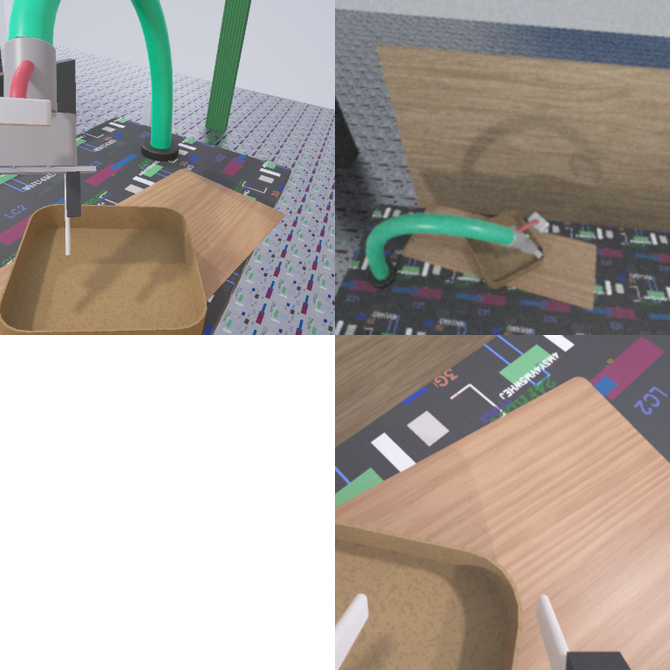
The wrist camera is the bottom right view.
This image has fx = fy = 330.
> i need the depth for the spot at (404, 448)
Around 282 millimeters
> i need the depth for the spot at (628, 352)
Around 358 millimeters
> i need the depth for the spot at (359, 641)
Around 217 millimeters
